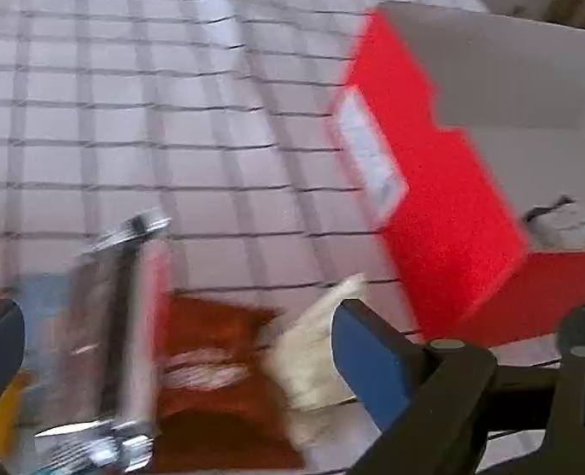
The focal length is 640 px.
Tell me how far it is between the surface at 583,297 and the silver packet at 114,340. Report lengths in cm. Answer: 27.4 centimetres or so.
Which is closer: the surface at 583,297, the surface at 242,65? Answer: The surface at 583,297, I think.
How far into the scene is the brown packet at 220,392, counting from the camera, in cm? Answer: 27.8 centimetres or so.
depth of the surface at 138,231
Report lengths in cm. Answer: Approximately 30.7 centimetres.
What's the camera's distance to the silver packet at 114,340, in cm? Answer: Roughly 26.1 centimetres from the viewpoint.
Tell me which of the surface at 452,368 and the surface at 546,311 is more distant from the lens. Answer: I'd go with the surface at 546,311.
Tell me how far it is between the surface at 452,368 and the brown packet at 220,392. Report lengths in cm. Answer: ~19.6 centimetres
